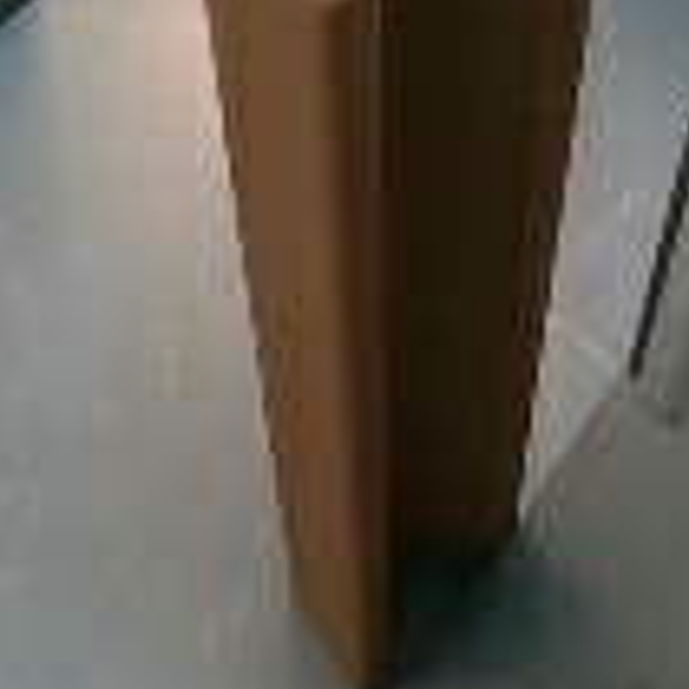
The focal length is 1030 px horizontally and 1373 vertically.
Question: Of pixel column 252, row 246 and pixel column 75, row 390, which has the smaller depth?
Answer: pixel column 252, row 246

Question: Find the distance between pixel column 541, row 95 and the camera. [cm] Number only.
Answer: 14.9

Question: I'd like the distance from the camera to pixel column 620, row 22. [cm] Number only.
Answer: 31.7

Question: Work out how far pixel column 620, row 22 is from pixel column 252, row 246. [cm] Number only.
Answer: 20.3

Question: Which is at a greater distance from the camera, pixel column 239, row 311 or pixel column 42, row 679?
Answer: pixel column 239, row 311

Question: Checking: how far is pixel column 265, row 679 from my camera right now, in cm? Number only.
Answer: 23.3

